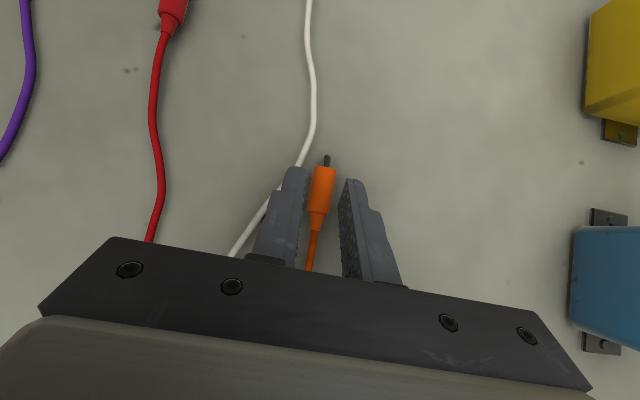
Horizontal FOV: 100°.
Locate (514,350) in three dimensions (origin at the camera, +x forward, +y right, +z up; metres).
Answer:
(0.061, 0.044, -0.034)

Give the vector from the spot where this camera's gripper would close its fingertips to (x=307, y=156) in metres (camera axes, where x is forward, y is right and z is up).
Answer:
(0.020, -0.010, 0.021)

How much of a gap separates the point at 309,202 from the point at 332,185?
1.7 centimetres

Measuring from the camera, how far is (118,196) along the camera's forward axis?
157 mm

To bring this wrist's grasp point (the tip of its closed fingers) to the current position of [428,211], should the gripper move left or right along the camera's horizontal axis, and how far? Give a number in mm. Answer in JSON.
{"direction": "right", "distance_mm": 71}

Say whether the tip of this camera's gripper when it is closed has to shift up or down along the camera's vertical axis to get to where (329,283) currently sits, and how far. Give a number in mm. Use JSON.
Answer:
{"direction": "down", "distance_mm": 27}

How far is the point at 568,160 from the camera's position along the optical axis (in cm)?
19.7

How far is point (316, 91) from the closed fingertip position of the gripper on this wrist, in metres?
0.067

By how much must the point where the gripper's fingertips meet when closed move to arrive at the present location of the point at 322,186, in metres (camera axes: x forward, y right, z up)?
(0.006, 0.000, 0.001)

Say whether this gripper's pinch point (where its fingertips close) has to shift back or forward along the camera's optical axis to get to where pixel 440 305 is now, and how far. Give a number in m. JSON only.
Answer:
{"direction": "back", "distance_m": 0.086}

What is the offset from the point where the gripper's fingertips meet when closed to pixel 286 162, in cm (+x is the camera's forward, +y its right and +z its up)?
(1.8, -2.3, 1.7)

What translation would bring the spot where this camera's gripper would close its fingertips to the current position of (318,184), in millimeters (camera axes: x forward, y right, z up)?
(6, -2, 2)

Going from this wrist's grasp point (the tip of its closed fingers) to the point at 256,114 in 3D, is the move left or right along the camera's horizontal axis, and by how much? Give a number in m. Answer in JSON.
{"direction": "left", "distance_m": 0.042}

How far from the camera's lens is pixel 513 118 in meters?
0.194

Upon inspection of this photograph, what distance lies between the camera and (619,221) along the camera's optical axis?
194mm

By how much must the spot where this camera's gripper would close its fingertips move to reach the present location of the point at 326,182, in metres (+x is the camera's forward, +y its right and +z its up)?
(0.006, 0.002, 0.004)

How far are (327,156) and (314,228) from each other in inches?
1.76

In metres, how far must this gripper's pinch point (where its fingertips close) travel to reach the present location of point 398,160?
0.062

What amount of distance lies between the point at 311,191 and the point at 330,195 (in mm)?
12

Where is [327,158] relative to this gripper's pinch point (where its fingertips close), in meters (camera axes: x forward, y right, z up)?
(0.012, 0.003, 0.019)
